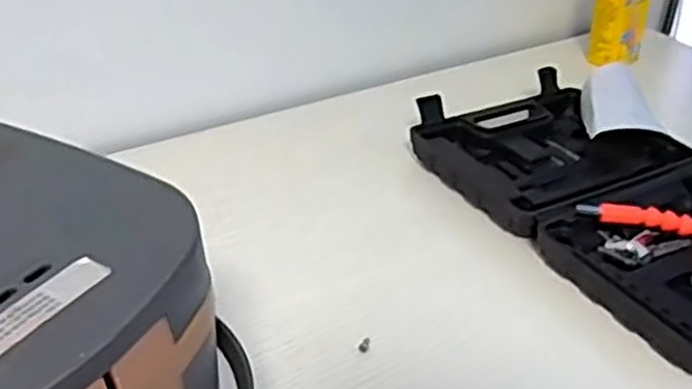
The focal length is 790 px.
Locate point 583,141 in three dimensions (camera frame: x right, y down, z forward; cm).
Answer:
(23.1, -5.2, 75.7)

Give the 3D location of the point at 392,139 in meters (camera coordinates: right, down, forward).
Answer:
(0.046, -0.054, 0.775)

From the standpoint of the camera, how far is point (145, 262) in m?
0.295

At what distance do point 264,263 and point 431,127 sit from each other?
0.706ft

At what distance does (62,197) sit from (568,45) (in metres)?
0.840

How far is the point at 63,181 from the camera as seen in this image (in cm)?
34.2

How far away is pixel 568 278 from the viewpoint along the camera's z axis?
1.930 feet

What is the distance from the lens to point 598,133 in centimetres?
73.1

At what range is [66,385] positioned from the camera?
25.4 cm

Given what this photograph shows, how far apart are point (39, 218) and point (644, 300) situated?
1.304 ft

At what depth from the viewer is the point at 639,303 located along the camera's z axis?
0.527 m

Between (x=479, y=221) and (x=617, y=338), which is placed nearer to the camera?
(x=617, y=338)

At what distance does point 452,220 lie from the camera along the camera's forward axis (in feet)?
2.189

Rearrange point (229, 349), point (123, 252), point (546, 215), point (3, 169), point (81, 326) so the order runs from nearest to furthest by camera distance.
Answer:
1. point (81, 326)
2. point (123, 252)
3. point (3, 169)
4. point (229, 349)
5. point (546, 215)

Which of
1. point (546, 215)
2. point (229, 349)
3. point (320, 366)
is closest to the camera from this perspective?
point (229, 349)

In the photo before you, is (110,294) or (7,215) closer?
(110,294)

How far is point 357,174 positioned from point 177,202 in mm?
402

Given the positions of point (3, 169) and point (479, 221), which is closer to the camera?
point (3, 169)

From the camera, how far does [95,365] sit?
0.857 ft

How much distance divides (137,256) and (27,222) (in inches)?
2.07

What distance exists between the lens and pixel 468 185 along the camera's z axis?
0.673m

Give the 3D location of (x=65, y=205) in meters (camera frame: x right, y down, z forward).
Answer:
(-0.113, 0.004, 0.327)

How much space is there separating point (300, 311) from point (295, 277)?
0.125 ft
